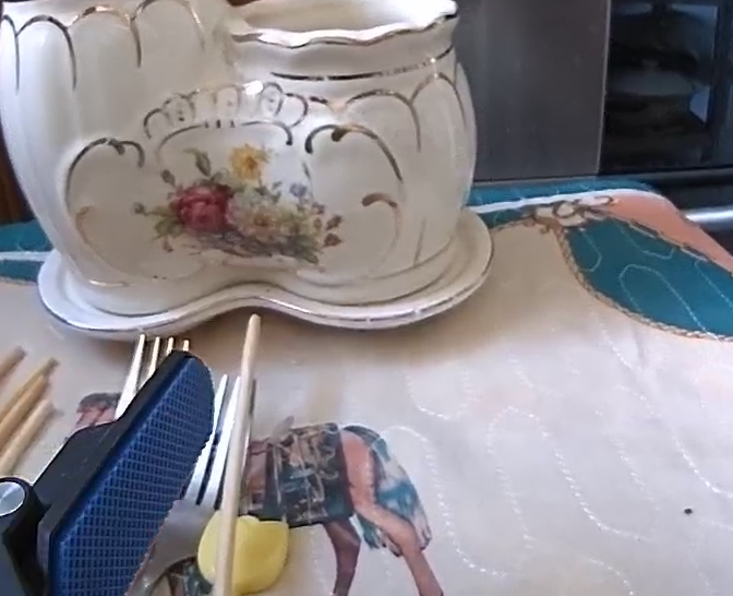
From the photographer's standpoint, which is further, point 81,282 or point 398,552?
point 81,282

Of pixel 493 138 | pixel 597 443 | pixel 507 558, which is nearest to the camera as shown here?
pixel 507 558

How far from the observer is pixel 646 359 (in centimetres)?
22.6

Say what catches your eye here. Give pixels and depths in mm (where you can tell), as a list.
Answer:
- thin stick [225,543]: 177 mm
- fork [207,479]

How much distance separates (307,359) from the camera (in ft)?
0.807

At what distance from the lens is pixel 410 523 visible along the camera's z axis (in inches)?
7.24

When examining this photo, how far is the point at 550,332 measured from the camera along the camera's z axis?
0.808 ft

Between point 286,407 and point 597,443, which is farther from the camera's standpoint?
point 286,407

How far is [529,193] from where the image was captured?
0.337m

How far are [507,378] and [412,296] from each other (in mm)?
44

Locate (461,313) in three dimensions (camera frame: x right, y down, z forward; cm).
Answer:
(3.7, 0.6, 26.1)

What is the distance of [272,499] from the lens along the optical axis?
19.5 centimetres

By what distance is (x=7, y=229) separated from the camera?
1.082 feet

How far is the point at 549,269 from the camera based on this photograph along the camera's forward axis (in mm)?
280

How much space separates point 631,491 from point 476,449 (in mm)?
49

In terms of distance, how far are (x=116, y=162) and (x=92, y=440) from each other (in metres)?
0.131

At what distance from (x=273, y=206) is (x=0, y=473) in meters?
0.134

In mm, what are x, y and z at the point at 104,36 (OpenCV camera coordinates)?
(-82, -74, 181)
